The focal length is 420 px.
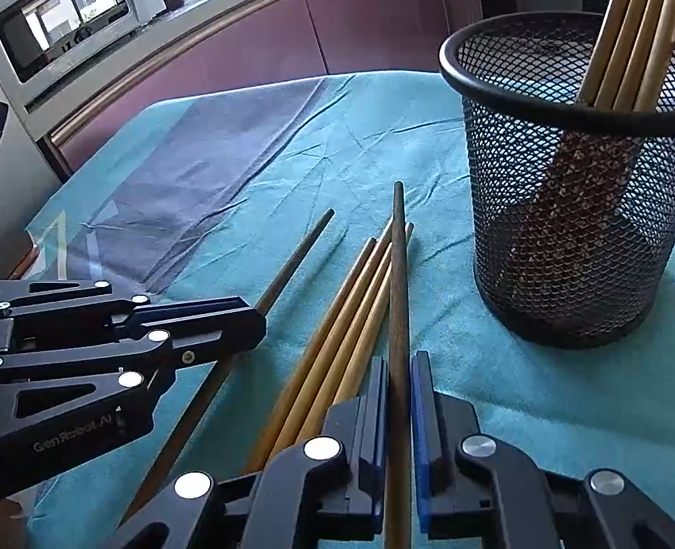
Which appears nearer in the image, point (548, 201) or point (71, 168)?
point (548, 201)

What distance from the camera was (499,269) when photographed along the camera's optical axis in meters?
0.135

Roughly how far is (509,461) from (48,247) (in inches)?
15.68

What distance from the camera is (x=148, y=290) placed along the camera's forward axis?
227 millimetres

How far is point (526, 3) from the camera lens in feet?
5.431

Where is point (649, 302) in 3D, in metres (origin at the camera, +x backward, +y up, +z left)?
(-0.121, -0.011, -0.114)

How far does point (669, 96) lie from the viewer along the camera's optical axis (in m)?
0.094

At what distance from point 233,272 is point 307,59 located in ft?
3.084

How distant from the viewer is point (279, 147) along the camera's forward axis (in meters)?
0.286

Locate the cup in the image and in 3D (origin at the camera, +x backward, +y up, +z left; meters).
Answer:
[586, 205], at (-0.090, 0.018, -0.062)

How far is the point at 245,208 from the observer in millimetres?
249

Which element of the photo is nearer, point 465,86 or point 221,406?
point 465,86

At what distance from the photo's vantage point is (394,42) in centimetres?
136.6

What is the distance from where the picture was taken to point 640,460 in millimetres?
97

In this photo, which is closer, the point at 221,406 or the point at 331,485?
the point at 331,485

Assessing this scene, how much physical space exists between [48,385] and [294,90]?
1.000 feet

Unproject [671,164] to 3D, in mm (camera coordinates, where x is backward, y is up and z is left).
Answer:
(-73, 27, -80)

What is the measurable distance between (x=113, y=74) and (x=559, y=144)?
71.9cm
